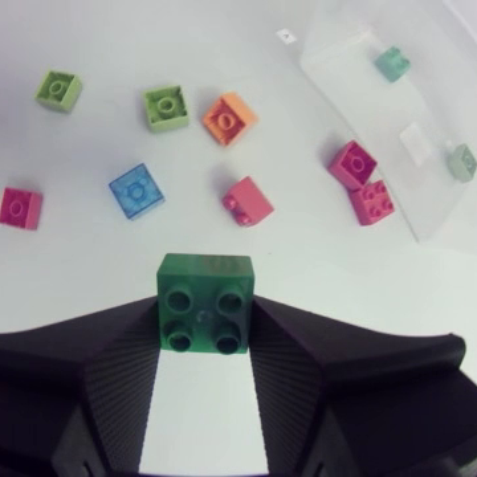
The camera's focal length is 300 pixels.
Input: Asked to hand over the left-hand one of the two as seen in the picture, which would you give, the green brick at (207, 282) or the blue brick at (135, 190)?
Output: the blue brick
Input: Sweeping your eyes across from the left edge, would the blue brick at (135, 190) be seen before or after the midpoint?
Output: before
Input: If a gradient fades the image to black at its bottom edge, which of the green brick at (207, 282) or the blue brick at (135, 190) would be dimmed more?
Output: the green brick
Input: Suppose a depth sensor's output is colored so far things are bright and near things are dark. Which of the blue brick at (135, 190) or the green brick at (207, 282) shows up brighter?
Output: the blue brick
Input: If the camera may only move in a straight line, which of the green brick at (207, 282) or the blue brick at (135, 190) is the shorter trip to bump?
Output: the green brick
